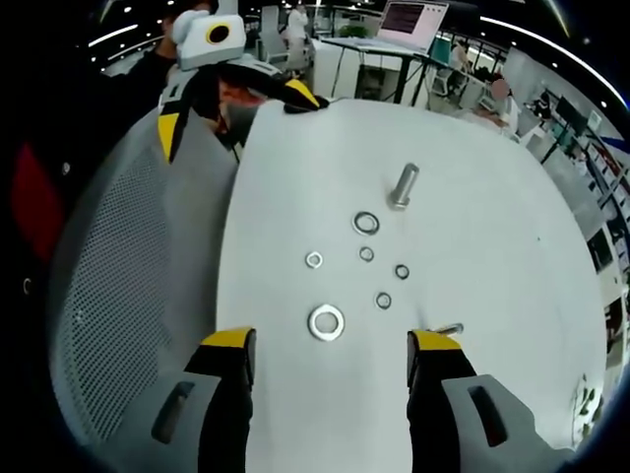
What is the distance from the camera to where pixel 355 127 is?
387 millimetres

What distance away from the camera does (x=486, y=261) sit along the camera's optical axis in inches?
9.26

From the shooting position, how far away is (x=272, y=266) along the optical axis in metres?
0.22

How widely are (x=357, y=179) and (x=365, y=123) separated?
201 mm

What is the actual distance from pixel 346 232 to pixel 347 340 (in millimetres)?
125

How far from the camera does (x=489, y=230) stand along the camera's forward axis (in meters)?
0.27

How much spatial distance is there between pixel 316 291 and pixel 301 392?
10.5cm

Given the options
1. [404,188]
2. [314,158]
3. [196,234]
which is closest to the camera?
[196,234]

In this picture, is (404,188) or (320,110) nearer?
(404,188)

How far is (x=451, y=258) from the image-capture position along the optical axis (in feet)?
0.78

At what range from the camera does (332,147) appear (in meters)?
0.34

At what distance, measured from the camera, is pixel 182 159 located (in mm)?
194

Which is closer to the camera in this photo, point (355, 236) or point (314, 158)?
point (355, 236)

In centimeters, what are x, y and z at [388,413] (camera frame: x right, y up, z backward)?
(6.4, -16.7, -14.4)

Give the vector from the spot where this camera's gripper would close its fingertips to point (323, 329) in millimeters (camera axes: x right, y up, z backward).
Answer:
(-3, -24, -64)

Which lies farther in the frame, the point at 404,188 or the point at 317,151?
the point at 317,151

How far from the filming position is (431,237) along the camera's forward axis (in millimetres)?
251

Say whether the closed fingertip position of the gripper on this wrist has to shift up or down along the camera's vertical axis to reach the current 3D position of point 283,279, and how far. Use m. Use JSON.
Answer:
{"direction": "up", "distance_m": 0.021}

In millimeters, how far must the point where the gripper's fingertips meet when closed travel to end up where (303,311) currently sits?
77

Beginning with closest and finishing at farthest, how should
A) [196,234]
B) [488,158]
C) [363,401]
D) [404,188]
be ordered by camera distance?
[363,401] < [196,234] < [404,188] < [488,158]

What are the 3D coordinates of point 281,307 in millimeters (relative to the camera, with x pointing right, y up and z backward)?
(-41, -67, -199)

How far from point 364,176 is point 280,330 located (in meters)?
0.24

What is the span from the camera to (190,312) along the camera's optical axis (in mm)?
188

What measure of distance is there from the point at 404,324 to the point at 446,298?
0.07 metres

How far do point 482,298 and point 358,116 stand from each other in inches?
17.25

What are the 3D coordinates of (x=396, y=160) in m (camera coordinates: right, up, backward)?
(0.131, 0.143, -0.334)

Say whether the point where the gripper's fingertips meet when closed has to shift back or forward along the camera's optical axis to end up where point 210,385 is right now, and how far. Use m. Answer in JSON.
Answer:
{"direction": "back", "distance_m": 0.071}
